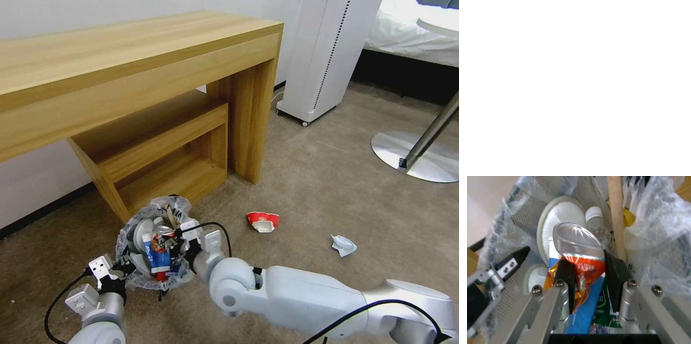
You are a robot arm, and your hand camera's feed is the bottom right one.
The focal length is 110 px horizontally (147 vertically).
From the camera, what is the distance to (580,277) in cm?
11.1

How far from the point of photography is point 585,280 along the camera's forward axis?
11.3 centimetres

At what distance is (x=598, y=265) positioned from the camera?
11.3cm
